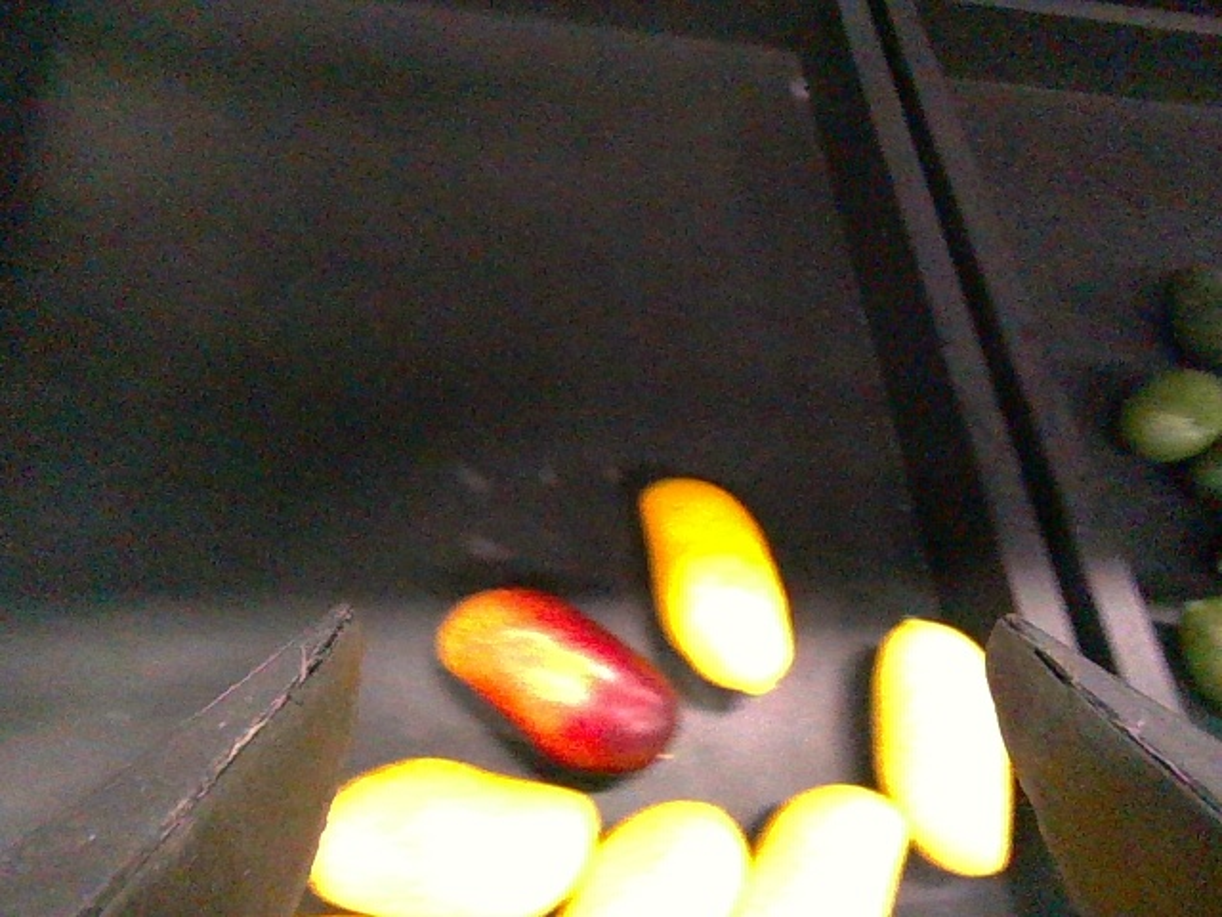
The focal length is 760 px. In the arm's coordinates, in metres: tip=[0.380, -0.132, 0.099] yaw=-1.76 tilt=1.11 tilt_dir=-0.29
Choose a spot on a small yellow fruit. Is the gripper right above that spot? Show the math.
Small yellow fruit: pixel (663, 879)
Spot straight below the gripper: (481, 865)
Gap right in the image ≈ 0.068 m
Gap up in the image ≈ -0.008 m
Image right, in the arm's axes = (cos(yaw), sin(yaw)) = (cos(-1.76), sin(-1.76)) = (-0.188, -0.982)
Image up, in the arm's axes = (-sin(yaw), cos(yaw)) = (0.982, -0.188)
Move = gap right · image right + gap up · image up = 0.068 · (-0.188, -0.982) + (-0.008) · (0.982, -0.188) = (-0.021, -0.065) m
New position = tip + move = (0.380, -0.132) + (-0.021, -0.065) = (0.359, -0.197) m
Distance to move = √((-0.021)² + (-0.065)²) = 0.068 m
Lined up (within 0.02 m)? 0.068 ≥ 0.02, so no
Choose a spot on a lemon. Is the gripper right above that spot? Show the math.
Lemon: pixel (816, 877)
Spot straight below the gripper: (481, 865)
Gap right in the image ≈ 0.135 m
Gap up in the image ≈ -0.006 m
Image right, in the arm's axes = (cos(yaw), sin(yaw)) = (cos(-1.76), sin(-1.76)) = (-0.188, -0.982)
Image up, in the arm's axes = (-sin(yaw), cos(yaw)) = (0.982, -0.188)
Move = gap right · image right + gap up · image up = 0.135 · (-0.188, -0.982) + (-0.006) · (0.982, -0.188) = (-0.031, -0.131) m
New position = tip + move = (0.380, -0.132) + (-0.031, -0.131) = (0.349, -0.263) m
Distance to move = √((-0.031)² + (-0.131)²) = 0.135 m
Lined up (within 0.02 m)? 0.135 ≥ 0.02, so no
